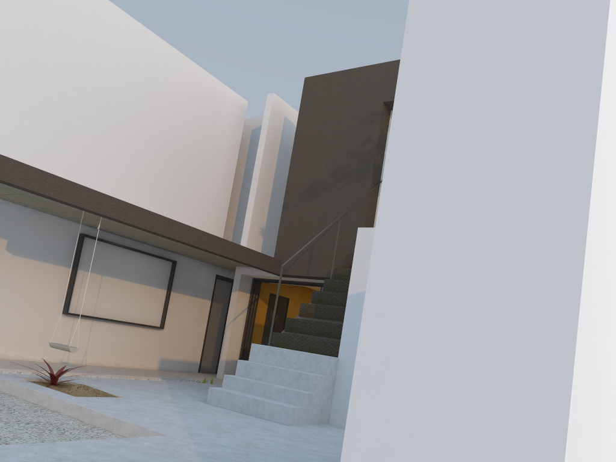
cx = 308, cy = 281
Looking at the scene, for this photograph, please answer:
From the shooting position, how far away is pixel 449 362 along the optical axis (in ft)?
3.90

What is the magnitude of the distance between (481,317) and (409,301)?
18 centimetres

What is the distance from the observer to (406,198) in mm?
1325

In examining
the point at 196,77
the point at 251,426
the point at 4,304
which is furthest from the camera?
the point at 196,77

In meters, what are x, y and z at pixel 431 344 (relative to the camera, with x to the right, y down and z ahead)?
(0.28, 0.15, 1.22)

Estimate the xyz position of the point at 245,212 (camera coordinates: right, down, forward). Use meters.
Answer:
(-1.39, -1.52, 11.70)

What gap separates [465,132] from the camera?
4.17 ft

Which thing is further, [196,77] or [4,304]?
[196,77]

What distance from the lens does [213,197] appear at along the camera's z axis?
10.7 metres

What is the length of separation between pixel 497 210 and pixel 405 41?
556mm

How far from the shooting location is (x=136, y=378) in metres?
8.12

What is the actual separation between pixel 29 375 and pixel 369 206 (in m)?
5.46

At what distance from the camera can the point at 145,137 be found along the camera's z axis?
30.4 feet

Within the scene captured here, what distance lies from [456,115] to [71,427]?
3909mm

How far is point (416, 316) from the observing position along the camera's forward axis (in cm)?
125

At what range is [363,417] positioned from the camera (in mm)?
1277

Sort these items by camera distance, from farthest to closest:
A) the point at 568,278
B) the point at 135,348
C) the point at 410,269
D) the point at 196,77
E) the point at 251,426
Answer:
the point at 196,77, the point at 135,348, the point at 251,426, the point at 410,269, the point at 568,278

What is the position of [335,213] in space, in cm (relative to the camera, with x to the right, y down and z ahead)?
(47, -115, 897)

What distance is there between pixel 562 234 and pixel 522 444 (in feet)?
1.44

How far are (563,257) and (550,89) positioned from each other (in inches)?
15.1

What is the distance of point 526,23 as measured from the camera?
1.24 metres

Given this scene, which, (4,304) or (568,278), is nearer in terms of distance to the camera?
(568,278)

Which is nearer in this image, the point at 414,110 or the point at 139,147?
the point at 414,110
